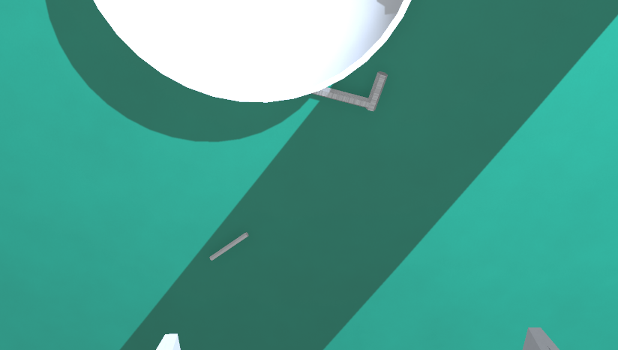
[request] Work out how far the point at [354, 31] is from the hex key at [355, 98].
A) 3.3 centimeters
B) 5.1 centimeters
[reply] B) 5.1 centimeters
[request] Guess how far the hex key at [355, 98] is from the lens.
A) 18.2 centimeters
B) 30.5 centimeters
C) 10.9 centimeters
[reply] B) 30.5 centimeters
[request] Length of the straight line joining the point at [490, 217] and the point at [462, 282]?
A) 3.0 centimeters
B) 5.5 centimeters
[reply] B) 5.5 centimeters
[request] Which object lies further away from the lens, the point at [354, 31] or the point at [274, 125]?
A) the point at [354, 31]
B) the point at [274, 125]
[reply] B) the point at [274, 125]
[request] Say whether the point at [461, 181] is located less than 70 centimeters from the camera that shot this.
A) No
B) Yes
[reply] B) Yes
[request] The point at [462, 282] is how far from the camera?
A) 79.4 centimeters
B) 26.2 centimeters
C) 54.9 centimeters
D) 37.9 centimeters
[reply] D) 37.9 centimeters
[request] How much more distant than the point at [89, 107] is the point at [67, 304]?
A) 5.0 centimeters
B) 8.2 centimeters
[reply] B) 8.2 centimeters
[request] At what distance from the camera does the point at [490, 217] appear?
A) 16.0 centimeters
B) 35.1 centimeters
[reply] B) 35.1 centimeters
